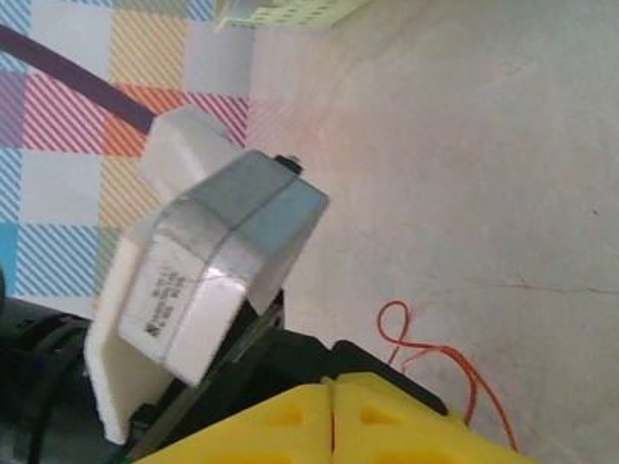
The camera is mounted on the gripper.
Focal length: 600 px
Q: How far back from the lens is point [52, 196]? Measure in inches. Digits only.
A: 28.0
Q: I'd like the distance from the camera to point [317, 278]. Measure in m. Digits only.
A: 0.434
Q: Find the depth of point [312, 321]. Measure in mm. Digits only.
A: 437
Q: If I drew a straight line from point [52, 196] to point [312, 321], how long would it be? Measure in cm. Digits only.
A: 42.3
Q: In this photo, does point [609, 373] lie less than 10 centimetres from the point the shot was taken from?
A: Nope
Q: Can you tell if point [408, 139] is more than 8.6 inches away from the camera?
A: Yep
